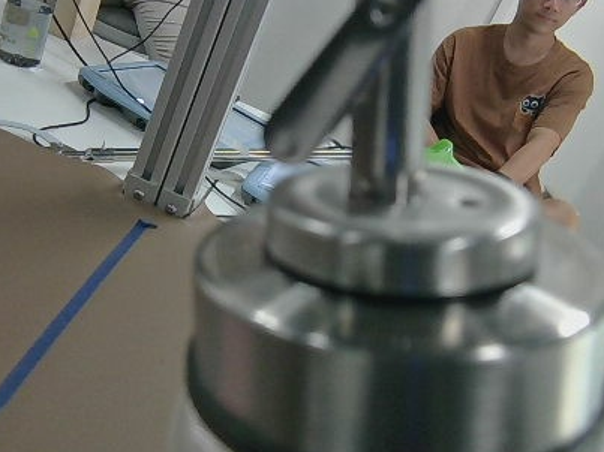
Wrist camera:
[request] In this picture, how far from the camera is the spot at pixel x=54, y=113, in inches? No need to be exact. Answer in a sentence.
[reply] Looking through the camera, the spot at pixel x=54, y=113 is about 38 inches away.
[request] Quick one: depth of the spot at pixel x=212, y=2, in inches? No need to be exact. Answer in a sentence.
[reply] Along the camera's viewing axis, the spot at pixel x=212, y=2 is 22 inches out.
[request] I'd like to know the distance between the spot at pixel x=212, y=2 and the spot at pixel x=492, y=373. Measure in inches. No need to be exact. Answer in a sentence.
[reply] A straight line from the spot at pixel x=212, y=2 to the spot at pixel x=492, y=373 would be 18 inches long.
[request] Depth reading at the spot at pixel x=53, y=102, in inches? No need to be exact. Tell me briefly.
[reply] The spot at pixel x=53, y=102 sits 39 inches from the camera.
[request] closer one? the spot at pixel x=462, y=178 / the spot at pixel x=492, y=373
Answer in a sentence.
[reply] Looking at the spot at pixel x=462, y=178 and the spot at pixel x=492, y=373, the camera sits closer to the spot at pixel x=492, y=373.
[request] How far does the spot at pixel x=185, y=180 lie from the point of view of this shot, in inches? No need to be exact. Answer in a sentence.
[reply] The z-distance from the camera to the spot at pixel x=185, y=180 is 25 inches.
